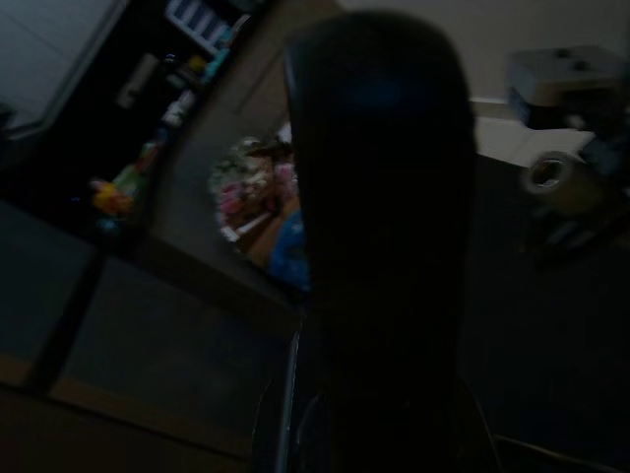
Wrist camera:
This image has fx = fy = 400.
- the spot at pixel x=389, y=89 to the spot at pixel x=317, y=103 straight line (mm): 9
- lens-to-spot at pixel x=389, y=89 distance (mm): 43
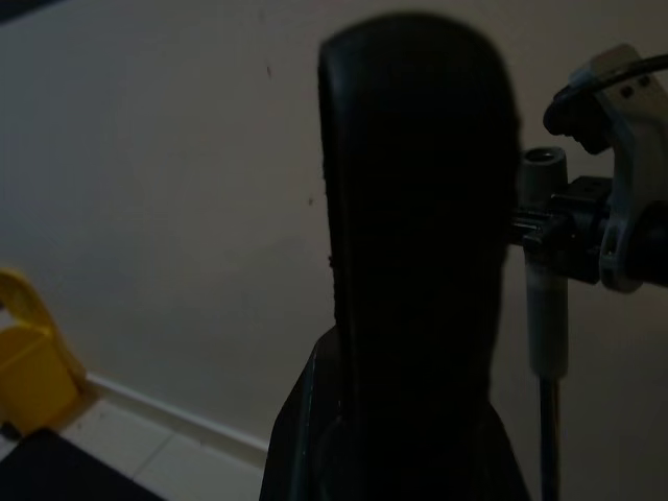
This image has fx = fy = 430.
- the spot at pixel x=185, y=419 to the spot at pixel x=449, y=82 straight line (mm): 1132
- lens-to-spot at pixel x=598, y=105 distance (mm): 189
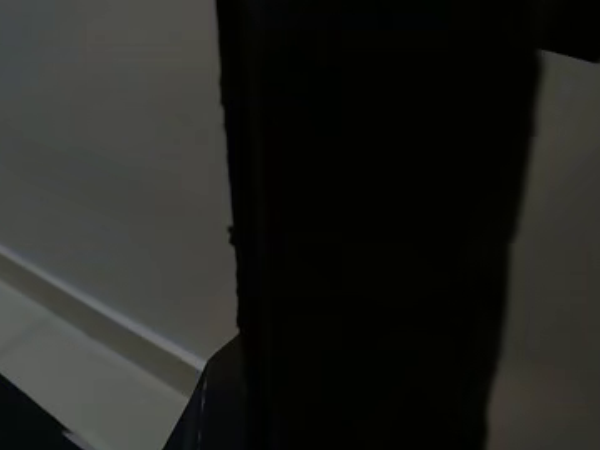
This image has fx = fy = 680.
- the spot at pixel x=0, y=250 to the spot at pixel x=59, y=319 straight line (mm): 164
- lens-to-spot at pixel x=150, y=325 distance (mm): 969
